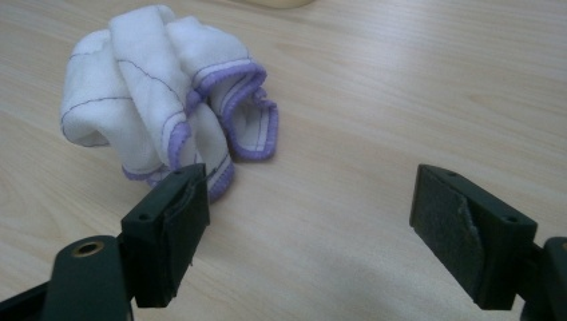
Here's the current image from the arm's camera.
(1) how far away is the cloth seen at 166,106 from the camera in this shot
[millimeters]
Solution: That's 123 mm.
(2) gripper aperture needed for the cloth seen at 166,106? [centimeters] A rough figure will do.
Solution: Best guess: 12 cm.
